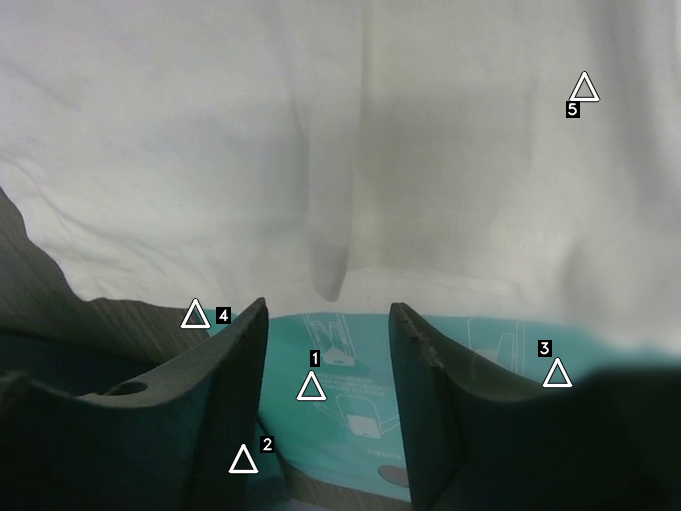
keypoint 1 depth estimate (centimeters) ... 25.7
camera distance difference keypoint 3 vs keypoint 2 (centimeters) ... 8.0
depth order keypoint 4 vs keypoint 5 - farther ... keypoint 4
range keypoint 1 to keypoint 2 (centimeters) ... 15.7
